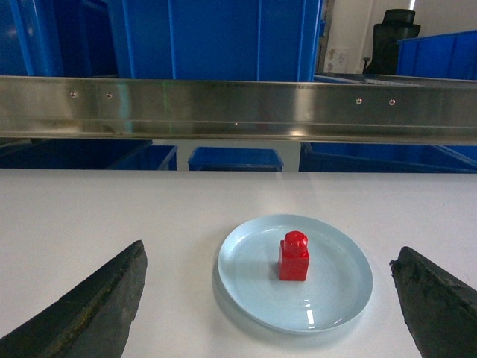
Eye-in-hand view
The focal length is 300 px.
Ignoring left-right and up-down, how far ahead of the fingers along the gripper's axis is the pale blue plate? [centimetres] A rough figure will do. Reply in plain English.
The along-axis distance from the fingertips to the pale blue plate works out to 16 centimetres.
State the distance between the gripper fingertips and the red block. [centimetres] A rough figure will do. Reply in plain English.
The gap between the jaw tips and the red block is about 25 centimetres.
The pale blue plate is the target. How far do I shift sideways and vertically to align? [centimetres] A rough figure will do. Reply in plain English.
To center the pale blue plate on the tool axis, the gripper moves 1 centimetre left and 20 centimetres down.
